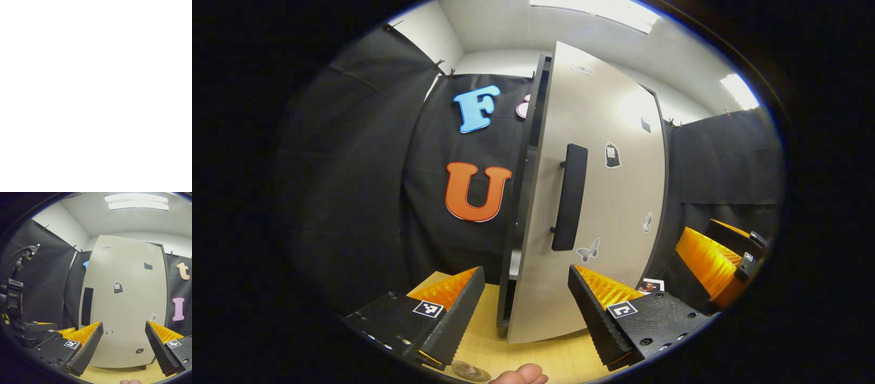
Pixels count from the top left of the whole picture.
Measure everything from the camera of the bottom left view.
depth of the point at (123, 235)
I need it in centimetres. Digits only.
180.0
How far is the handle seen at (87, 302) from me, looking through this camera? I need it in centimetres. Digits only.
28.7
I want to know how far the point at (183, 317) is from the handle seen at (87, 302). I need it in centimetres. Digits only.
82.5
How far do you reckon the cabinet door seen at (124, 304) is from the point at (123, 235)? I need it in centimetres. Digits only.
232.8
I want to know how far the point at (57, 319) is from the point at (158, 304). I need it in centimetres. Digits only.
101.2
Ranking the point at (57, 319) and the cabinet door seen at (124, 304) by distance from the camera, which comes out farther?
point at (57, 319)
